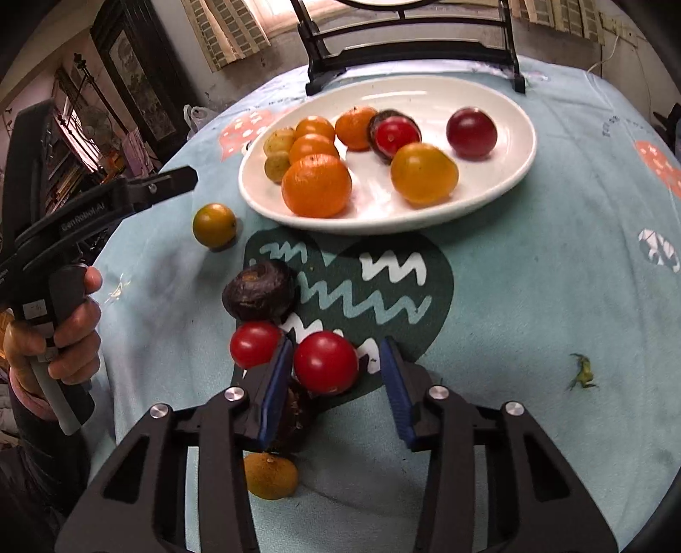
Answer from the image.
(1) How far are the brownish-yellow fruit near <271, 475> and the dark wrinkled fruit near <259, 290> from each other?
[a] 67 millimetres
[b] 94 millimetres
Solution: [b]
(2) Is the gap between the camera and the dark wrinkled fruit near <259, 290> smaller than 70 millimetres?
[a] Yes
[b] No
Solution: [b]
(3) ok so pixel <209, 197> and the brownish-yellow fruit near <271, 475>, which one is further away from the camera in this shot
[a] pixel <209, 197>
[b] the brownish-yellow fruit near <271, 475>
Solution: [a]
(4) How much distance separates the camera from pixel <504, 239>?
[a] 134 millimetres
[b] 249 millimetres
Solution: [a]
